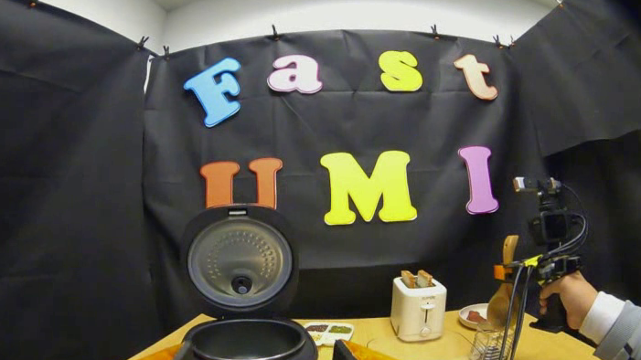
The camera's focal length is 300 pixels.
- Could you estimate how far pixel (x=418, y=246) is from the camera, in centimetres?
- 103.0 cm.
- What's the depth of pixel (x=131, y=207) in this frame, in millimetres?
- 951 mm.
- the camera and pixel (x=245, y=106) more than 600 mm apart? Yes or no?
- Yes.
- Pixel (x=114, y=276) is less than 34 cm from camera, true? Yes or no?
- No.
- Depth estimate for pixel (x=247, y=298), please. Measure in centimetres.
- 48.7 cm.
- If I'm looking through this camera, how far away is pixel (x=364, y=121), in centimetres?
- 117.3 cm.
